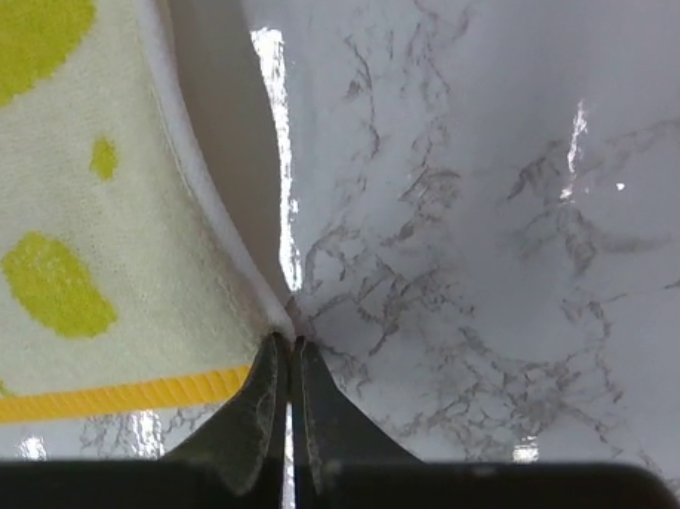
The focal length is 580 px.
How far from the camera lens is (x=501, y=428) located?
0.145 metres

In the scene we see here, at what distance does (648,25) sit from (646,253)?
0.044 meters

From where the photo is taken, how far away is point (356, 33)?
118mm

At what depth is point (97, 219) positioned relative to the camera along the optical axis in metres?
0.146

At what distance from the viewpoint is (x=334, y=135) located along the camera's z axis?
0.127 m

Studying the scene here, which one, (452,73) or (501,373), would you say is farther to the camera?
(501,373)

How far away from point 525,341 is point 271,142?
2.89 inches

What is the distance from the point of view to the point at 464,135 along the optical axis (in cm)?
12.1

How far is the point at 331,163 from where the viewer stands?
0.130 metres

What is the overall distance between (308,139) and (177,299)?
0.056m

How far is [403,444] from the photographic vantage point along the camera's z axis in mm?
155

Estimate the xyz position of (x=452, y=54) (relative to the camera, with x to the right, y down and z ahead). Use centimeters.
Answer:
(2.2, -3.9, 11.6)

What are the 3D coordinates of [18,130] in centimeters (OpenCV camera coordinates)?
(-8.1, -3.1, 14.0)

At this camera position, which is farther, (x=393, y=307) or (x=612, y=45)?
(x=393, y=307)

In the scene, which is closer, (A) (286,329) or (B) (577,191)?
(B) (577,191)

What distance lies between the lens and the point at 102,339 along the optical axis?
16.1 centimetres

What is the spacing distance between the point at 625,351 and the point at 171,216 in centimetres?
10.9

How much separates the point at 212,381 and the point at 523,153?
100mm

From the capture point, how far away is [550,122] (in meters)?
0.116

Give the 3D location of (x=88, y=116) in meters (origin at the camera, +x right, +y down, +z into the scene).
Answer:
(-0.060, -0.033, 0.136)
